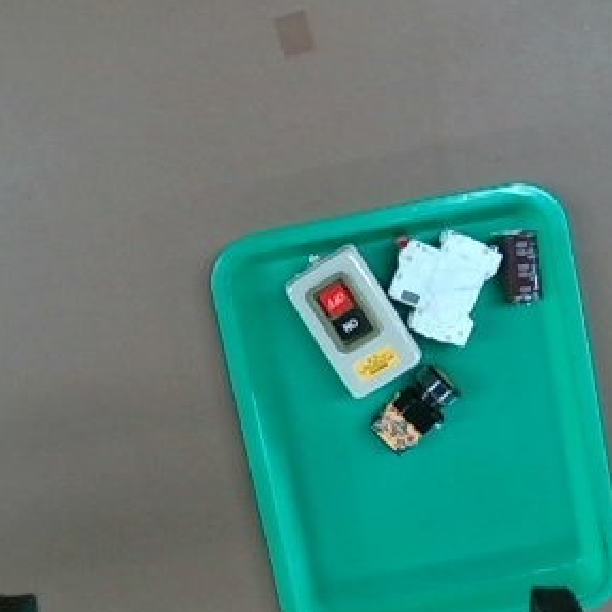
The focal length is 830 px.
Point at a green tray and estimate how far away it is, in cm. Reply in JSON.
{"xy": [427, 542], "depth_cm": 65.3}
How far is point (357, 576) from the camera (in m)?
0.658
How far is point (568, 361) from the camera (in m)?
0.623
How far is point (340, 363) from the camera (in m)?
0.585
